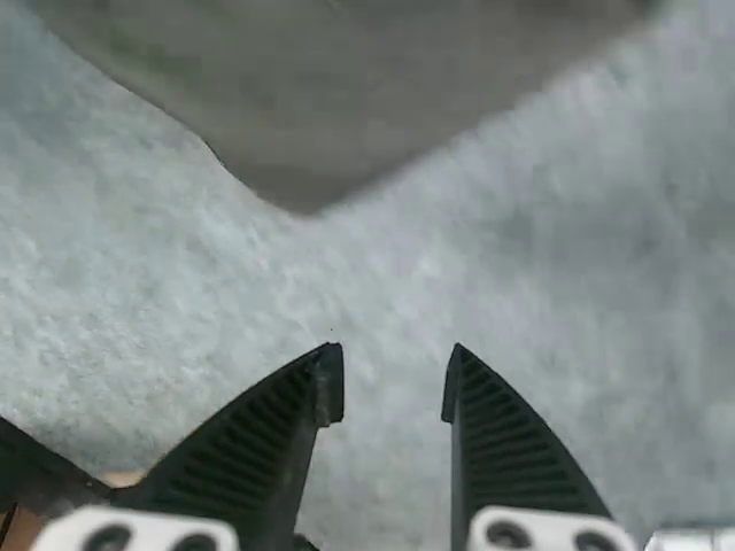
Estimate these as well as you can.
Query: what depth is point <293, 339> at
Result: 20 centimeters
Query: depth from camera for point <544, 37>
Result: 15 centimeters
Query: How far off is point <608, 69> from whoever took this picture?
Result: 16 centimeters
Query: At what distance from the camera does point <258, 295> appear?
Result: 19 centimeters
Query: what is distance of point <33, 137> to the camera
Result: 17 centimeters
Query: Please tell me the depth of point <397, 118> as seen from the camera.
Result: 16 centimeters
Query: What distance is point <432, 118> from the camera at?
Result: 16 centimeters
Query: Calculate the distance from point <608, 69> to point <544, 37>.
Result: 2 centimeters
